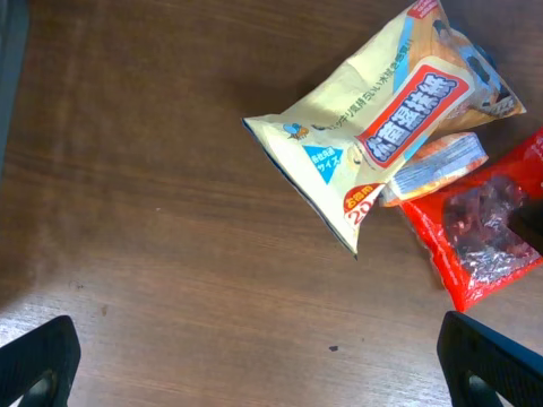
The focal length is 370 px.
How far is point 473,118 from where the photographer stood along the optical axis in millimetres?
292

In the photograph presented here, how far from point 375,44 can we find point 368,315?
238mm

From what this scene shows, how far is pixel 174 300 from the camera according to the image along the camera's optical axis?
13.27 inches

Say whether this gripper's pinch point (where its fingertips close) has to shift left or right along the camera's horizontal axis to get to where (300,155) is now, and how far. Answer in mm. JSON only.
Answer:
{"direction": "right", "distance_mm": 24}

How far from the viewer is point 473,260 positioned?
30.0 centimetres

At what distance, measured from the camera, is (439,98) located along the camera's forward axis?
275mm

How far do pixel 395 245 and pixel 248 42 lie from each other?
0.23 metres

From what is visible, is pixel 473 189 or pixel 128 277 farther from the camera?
pixel 128 277

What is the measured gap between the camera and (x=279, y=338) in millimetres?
340

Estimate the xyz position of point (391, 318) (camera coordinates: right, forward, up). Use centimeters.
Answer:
(11.0, 33.9, -10.6)

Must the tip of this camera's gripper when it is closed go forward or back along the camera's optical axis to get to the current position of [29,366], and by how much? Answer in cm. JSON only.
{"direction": "back", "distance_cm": 2.1}

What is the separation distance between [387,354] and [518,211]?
0.17m

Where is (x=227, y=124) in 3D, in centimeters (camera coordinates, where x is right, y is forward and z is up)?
(-3.9, 32.9, 7.0)

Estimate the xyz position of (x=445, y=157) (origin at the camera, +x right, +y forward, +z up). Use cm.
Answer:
(12.9, 27.6, 3.4)

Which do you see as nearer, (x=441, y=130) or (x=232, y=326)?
(x=441, y=130)

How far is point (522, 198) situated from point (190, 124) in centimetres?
28.1

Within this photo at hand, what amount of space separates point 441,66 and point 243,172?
0.18 m

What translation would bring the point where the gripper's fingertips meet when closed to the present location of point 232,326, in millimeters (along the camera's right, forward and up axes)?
(-33, 244, -80)

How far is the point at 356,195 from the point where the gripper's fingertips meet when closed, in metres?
0.19

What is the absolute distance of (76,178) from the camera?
0.33m

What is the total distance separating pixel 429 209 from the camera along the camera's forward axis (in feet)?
1.01

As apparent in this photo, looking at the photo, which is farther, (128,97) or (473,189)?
(128,97)

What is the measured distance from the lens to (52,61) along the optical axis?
0.33 metres

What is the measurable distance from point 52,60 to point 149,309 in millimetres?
244

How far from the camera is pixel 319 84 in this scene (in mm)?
327
